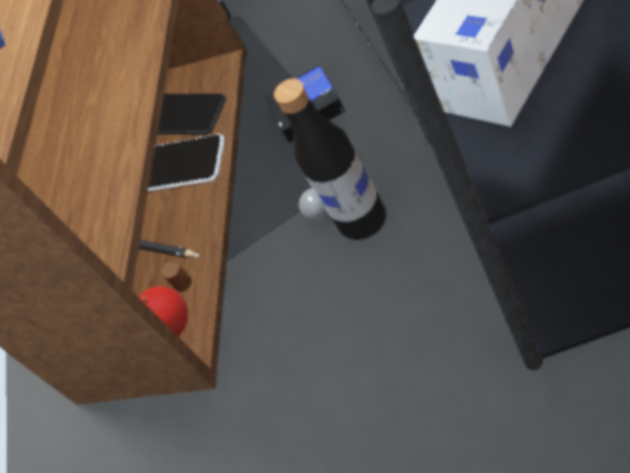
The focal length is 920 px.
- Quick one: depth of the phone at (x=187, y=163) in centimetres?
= 119.7
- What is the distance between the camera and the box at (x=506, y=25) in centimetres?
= 70.6
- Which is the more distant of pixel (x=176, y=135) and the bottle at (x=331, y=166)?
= pixel (x=176, y=135)
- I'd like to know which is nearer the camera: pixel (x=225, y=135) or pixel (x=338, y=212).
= pixel (x=338, y=212)
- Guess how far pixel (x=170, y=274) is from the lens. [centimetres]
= 106.7
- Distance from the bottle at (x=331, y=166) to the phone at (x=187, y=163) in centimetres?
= 30.5
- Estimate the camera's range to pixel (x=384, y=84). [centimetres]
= 118.3
